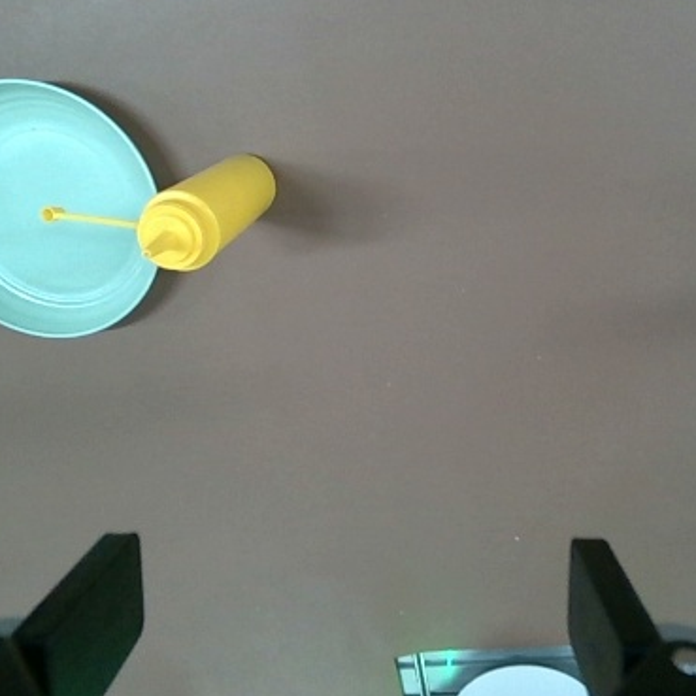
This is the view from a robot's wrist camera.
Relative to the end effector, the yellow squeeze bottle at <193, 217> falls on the left.
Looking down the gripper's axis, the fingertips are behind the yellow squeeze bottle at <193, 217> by 10 in.
